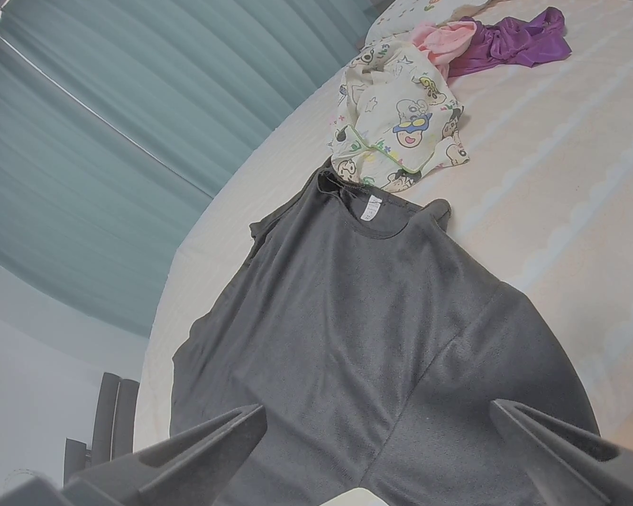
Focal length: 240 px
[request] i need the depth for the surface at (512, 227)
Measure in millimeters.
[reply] 158 mm
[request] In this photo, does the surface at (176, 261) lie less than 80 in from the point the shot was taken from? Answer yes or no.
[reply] Yes
